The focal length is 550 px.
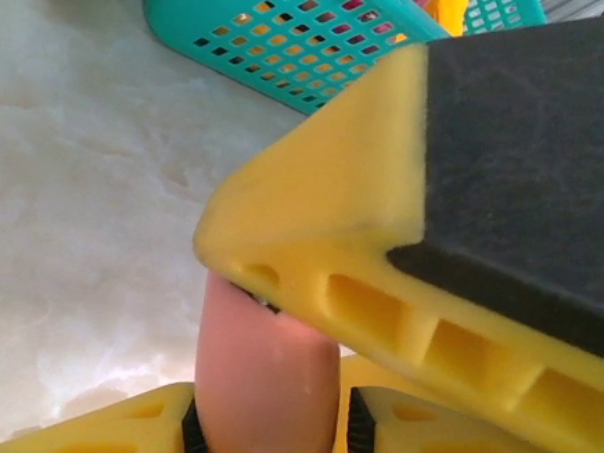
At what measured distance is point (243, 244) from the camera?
0.224 feet

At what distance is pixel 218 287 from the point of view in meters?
0.078

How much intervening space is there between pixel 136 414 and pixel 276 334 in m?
0.025

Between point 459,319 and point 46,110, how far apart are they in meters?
0.185

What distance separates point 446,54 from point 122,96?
0.603ft

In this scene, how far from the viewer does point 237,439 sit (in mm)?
77

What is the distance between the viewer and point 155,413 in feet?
0.261

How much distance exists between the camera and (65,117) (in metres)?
0.200

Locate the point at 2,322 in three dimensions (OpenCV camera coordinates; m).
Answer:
(-0.090, 0.029, 0.160)

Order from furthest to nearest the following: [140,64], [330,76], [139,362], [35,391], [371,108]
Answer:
[330,76], [140,64], [139,362], [35,391], [371,108]

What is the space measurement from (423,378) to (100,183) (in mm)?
167

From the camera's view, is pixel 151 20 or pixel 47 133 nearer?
pixel 47 133

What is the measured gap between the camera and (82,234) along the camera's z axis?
0.622 ft

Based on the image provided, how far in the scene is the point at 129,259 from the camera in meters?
0.201

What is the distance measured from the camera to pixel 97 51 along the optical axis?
0.727ft

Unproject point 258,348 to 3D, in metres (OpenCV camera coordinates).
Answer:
(-0.006, 0.016, 0.073)

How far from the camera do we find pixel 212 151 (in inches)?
10.03

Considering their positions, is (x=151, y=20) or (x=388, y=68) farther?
(x=151, y=20)

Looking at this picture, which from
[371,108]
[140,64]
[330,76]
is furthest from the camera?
[330,76]

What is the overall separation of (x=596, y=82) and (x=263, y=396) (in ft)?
0.185

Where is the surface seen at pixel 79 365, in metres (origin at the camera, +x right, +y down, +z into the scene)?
(-0.072, 0.045, 0.174)

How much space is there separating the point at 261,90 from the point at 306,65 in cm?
3.8

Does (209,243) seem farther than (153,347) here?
No
